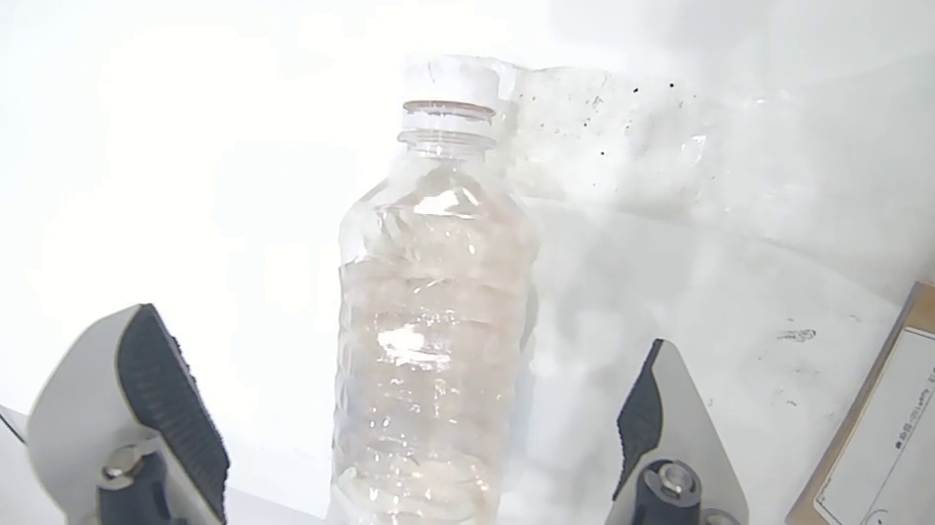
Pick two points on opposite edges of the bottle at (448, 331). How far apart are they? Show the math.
Actual span ≈ 5.9 cm
Endpoints: (340, 326), (520, 335)
Span in the image = √((520 - 340)² + (335 - 326)²) = 180 px
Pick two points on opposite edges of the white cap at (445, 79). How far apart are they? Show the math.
Actual span ≈ 2.8 cm
Endpoints: (405, 76), (498, 85)
Span in the image = √((498 - 405)² + (85 - 76)²) = 93 px
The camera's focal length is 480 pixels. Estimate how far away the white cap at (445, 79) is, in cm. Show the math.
Depth = focal length × actual span / span in the image = 480 × 2.8 / 93 = 14.5 cm
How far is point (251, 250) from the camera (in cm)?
21.3
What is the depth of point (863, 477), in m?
0.156
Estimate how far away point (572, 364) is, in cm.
19.4
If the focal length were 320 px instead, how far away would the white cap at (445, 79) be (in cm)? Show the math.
Depth = focal length × actual span / span in the image = 320 × 2.8 / 93 = 9.6 cm
